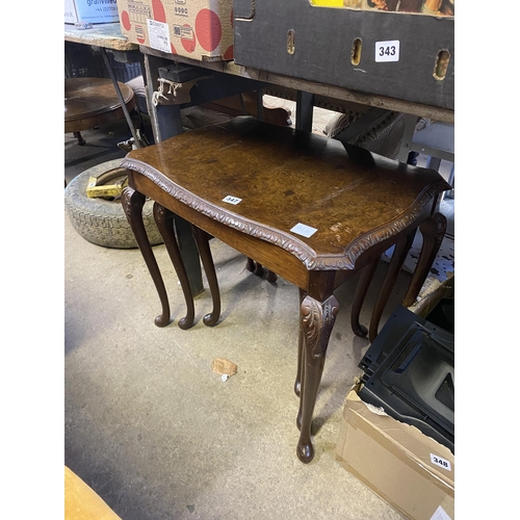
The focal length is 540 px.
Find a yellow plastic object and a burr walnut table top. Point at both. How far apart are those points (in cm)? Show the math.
Yellow plastic object: pixel (104, 189), depth: about 211.0 cm
Burr walnut table top: pixel (278, 217), depth: about 113.8 cm
Gap in the image plane: about 66.7 cm
Depth gap = 211.0 - 113.8 = 97.2 cm
Straight-line distance = sqrt(gap in the image plane^2 + depth gap^2) = sqrt(66.7^2 + 97.2^2) = 117.9 cm
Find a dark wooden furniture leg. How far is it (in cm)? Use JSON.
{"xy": [313, 364], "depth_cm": 117.7}
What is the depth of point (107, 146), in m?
3.06
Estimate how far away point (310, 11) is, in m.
1.04
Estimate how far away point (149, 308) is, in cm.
183.2
